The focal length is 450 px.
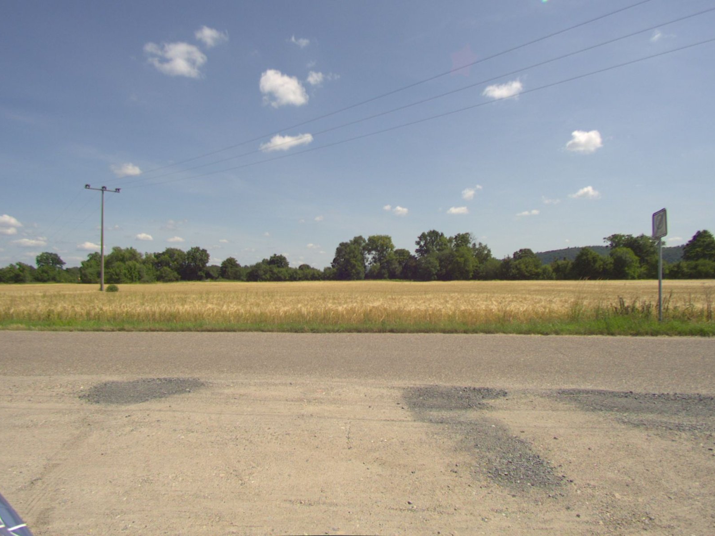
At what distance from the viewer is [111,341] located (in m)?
9.20

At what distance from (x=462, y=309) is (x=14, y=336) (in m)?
11.4

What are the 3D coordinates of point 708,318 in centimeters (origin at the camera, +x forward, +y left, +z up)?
(1185, -891, -126)

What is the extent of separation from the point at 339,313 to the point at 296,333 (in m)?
1.92

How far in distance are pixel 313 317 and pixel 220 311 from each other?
2.77m

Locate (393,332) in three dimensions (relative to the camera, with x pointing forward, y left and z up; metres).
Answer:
(10.65, -0.84, -1.49)

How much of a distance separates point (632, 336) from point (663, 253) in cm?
258

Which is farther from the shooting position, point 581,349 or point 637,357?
point 581,349

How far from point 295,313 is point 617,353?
26.3 feet

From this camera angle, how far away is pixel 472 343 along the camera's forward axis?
8.88 meters

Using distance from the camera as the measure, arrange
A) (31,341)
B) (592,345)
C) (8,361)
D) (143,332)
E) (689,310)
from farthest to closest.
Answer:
(689,310) > (143,332) > (31,341) > (592,345) > (8,361)

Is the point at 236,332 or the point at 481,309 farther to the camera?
the point at 481,309

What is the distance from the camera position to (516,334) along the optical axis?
10306 millimetres

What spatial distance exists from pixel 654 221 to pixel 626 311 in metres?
2.32

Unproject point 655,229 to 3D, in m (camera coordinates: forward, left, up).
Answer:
(11.59, -7.45, 0.93)

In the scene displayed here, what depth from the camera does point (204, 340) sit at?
9429 mm

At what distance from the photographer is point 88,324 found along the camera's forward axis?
1178 centimetres

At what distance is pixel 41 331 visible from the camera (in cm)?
1125

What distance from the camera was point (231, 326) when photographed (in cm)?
1120

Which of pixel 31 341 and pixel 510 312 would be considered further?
pixel 510 312

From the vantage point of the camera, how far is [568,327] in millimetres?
10422

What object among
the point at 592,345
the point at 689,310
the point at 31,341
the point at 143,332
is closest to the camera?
the point at 592,345

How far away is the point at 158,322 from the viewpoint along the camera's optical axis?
12897mm
